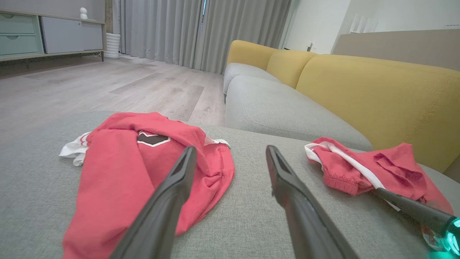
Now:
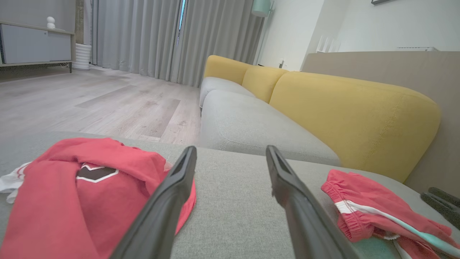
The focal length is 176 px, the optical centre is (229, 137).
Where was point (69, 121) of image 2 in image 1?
[105, 106]
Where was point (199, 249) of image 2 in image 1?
[241, 212]
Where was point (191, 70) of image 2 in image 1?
[214, 56]
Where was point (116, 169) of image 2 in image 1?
[168, 137]
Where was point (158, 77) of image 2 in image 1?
[182, 65]
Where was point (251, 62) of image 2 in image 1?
[277, 46]
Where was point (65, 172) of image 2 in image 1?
[126, 138]
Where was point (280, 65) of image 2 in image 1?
[308, 48]
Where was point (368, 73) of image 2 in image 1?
[409, 55]
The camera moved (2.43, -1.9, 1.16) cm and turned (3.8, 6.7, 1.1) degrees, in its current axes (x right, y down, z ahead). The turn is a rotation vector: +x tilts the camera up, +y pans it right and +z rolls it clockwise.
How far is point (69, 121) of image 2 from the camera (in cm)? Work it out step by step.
In image 1: (105, 106)
Lens distortion: too large to triangulate
Depth by eye ≈ 108.4 cm
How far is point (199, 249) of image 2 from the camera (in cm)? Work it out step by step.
In image 1: (241, 212)
Lens distortion: small
Without the rotation = (241, 212) rotated by (-3.8, -6.7, -1.1) degrees = (222, 226)
Parallax in x = 222 − 199 = 23 px
Pixels from centre = 222 − 229 = -7 px
Depth = (focal length × move right − pixels from centre × move ahead) / parallax = (176 × 2.43 − (-7) × 1.16) / 23 = (427.68 − (-8.12)) / 23 = 435.8 / 23 = 18.9 cm
